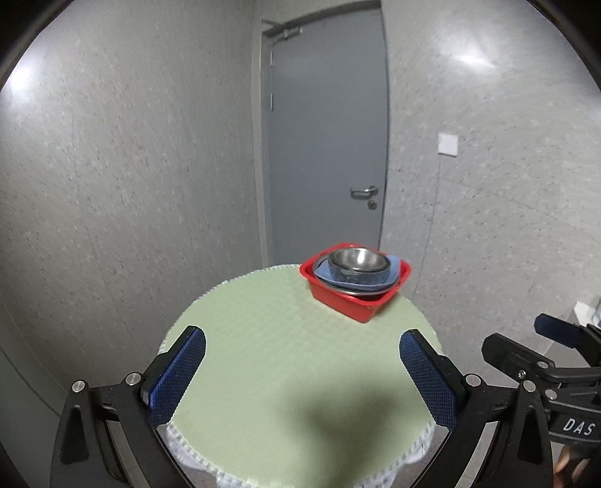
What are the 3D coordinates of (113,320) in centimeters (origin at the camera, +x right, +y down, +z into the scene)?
(-102.1, 37.5, 93.0)

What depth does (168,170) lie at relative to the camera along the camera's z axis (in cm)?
100.4

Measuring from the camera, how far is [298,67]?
3.297 ft

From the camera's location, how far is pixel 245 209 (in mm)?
1541

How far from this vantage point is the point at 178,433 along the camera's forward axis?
0.215 meters

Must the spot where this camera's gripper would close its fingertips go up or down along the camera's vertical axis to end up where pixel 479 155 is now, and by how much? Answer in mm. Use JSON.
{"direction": "up", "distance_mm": 405}

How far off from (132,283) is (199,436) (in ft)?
3.591

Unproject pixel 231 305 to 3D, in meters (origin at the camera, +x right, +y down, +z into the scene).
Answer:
(-0.146, 0.114, 0.473)

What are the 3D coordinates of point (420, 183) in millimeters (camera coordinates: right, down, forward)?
(498, -283, 846)

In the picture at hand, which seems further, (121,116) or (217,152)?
(217,152)

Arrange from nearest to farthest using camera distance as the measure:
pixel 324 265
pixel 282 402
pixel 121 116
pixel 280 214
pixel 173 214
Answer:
pixel 282 402, pixel 324 265, pixel 121 116, pixel 173 214, pixel 280 214

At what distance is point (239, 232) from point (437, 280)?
4.094ft

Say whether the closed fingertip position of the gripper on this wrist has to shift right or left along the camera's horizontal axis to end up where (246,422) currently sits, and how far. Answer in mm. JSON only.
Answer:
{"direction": "left", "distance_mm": 75}

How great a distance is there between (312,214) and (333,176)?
0.258 meters

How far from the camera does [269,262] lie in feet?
5.605

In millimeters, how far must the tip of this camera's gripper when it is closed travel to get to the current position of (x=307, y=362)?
271

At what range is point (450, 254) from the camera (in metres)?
0.852

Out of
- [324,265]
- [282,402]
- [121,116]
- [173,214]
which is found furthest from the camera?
[173,214]

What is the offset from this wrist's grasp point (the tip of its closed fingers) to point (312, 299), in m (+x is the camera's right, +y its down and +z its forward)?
(0.027, 0.070, 0.371)

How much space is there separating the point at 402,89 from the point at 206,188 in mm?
1137

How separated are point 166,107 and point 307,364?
1239mm

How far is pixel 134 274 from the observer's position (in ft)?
3.299

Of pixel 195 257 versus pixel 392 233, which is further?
pixel 195 257

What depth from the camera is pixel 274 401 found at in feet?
0.950

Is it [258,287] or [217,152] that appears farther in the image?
[217,152]

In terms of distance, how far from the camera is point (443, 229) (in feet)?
2.770

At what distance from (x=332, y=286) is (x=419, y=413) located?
274 millimetres
